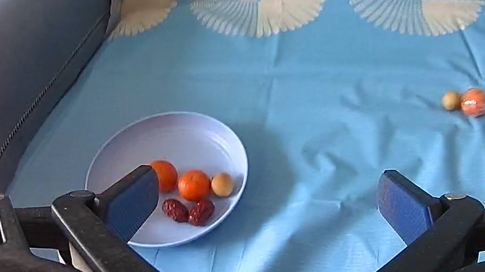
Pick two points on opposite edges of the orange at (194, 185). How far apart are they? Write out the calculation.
Physical span ≈ 3.6 cm
Edges: (177, 185), (210, 185)
Apparent span = 210 − 177 = 33 px
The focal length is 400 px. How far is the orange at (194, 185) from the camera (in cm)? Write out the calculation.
Depth = focal length × physical span / apparent span = 400 × 3.6 / 33 = 43.6 cm
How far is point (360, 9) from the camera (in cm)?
68.7
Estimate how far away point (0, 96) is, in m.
0.456
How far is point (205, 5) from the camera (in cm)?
74.5
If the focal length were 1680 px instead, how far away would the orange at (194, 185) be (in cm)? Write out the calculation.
Depth = focal length × physical span / apparent span = 1680 × 3.6 / 33 = 183.3 cm
